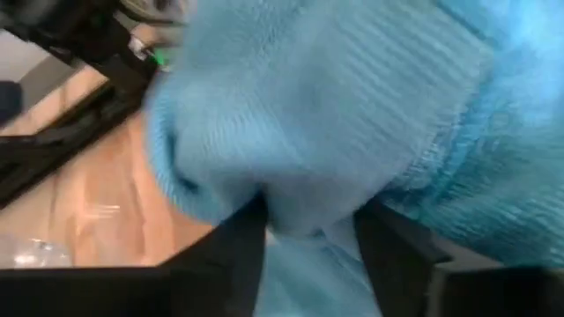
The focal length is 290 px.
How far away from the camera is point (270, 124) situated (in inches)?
3.52

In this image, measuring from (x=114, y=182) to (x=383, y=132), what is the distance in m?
0.332

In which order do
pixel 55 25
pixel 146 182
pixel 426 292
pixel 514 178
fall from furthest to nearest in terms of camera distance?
1. pixel 146 182
2. pixel 55 25
3. pixel 514 178
4. pixel 426 292

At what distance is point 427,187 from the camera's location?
0.297 feet

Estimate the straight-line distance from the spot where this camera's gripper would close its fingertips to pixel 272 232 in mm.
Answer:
18

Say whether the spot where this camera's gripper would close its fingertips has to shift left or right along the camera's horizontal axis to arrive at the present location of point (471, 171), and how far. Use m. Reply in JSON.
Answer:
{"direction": "right", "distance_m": 0.046}

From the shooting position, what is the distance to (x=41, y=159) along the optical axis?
0.358 meters

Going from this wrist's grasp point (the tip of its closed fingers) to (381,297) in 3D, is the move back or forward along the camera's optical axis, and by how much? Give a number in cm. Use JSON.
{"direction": "back", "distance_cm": 2.5}

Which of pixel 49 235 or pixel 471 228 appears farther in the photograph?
pixel 49 235

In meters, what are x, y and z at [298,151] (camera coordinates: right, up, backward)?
(0.004, 0.003, -0.088)

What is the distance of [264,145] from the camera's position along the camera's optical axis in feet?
0.289

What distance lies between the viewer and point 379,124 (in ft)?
0.264

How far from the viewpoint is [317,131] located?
0.282ft

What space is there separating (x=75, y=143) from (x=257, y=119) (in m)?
0.391

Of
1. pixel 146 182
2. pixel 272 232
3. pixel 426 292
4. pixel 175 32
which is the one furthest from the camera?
pixel 175 32

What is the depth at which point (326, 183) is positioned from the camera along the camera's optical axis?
89 mm

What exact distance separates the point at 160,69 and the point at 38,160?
19.8cm

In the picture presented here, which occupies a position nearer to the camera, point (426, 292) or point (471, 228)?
point (426, 292)

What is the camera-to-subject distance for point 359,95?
0.080m

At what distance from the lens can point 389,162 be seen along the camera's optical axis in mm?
83

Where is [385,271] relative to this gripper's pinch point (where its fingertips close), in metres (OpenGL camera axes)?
(0.017, -0.013, 0.029)

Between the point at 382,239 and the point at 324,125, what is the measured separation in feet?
0.122

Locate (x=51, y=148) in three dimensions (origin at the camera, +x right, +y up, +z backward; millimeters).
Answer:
(-294, 14, -353)

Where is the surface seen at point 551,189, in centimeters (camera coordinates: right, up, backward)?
(7.5, -0.8, -8.0)
